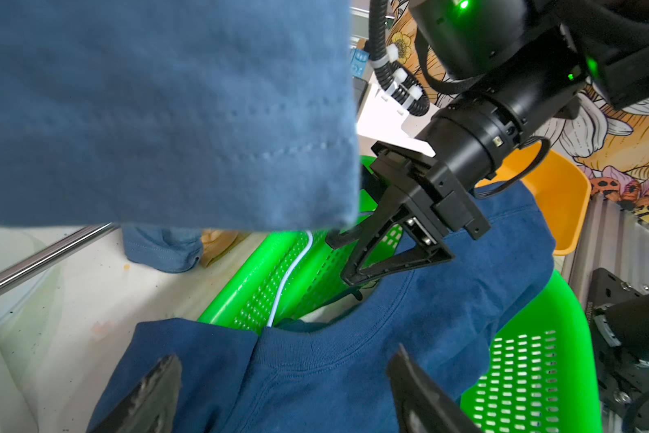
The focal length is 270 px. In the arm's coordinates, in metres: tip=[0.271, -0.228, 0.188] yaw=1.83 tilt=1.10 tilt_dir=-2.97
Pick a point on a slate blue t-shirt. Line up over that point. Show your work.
Slate blue t-shirt: at (287, 399)
Going straight down, the gripper lands at: (260, 396)
Offset right in the picture ≈ 0.018 m
Offset up in the picture ≈ -0.002 m
Picture right, in the arm's axes = (cos(yaw), sin(yaw)) = (cos(1.83), sin(1.83)) = (-0.256, 0.967)
Picture up, in the arm's axes = (-sin(yaw), cos(yaw)) = (-0.967, -0.256)
Move = offset right * picture right + offset up * picture up = 0.018 * (-0.256, 0.967) + (-0.002) * (-0.967, -0.256) = (-0.003, 0.018) m
New position = tip + move = (0.271, -0.228) + (-0.003, 0.018) = (0.268, -0.210) m
Distance to move = sqrt((-0.003)^2 + 0.018^2) = 0.018 m
Lined up already (within 0.02 m)? 0.018 < 0.02, so yes
